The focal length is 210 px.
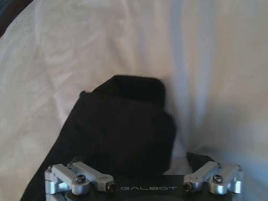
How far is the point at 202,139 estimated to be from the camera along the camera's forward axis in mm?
181

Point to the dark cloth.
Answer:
(119,135)

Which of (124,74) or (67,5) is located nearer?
(124,74)

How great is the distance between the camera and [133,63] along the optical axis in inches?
11.04

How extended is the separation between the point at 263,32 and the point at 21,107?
0.483 m

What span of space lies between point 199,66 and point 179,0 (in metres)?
0.114

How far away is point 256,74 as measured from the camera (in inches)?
6.93

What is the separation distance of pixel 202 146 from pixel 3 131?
1.529ft

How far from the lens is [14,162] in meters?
0.364

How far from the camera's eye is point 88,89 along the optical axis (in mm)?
325

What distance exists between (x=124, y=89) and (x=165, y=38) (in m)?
0.084

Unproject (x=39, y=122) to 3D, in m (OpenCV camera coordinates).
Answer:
(-0.180, 0.042, 0.386)

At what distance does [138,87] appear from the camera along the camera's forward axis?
0.804ft

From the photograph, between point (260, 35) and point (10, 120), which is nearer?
point (260, 35)

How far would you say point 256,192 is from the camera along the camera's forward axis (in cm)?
14.4

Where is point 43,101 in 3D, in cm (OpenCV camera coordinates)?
(-18.9, 0.2, 42.6)

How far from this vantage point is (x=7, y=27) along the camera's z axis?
2582 millimetres
